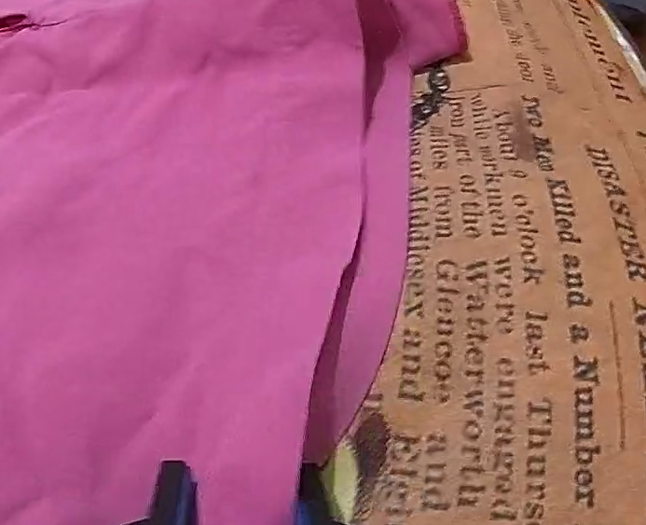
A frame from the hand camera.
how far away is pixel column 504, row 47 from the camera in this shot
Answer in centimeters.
24.1
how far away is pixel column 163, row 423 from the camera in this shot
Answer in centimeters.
12.0
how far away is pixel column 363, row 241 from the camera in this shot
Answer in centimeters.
16.4
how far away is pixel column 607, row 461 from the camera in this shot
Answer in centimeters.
12.6
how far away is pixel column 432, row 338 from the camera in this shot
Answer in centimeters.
14.7
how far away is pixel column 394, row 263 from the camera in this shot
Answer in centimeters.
16.0
